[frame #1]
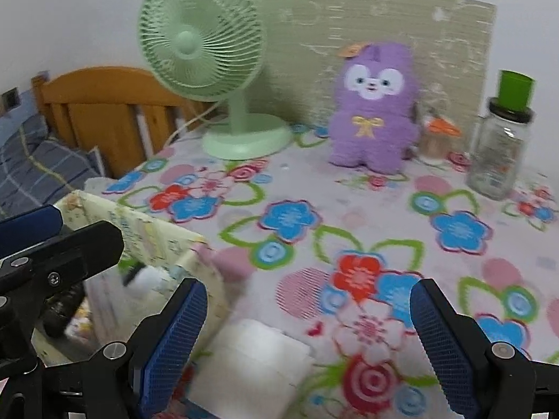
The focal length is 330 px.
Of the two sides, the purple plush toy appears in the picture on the right.
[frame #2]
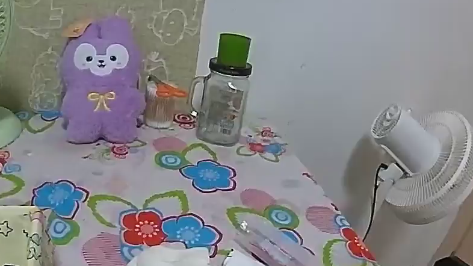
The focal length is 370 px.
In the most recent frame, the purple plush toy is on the left.
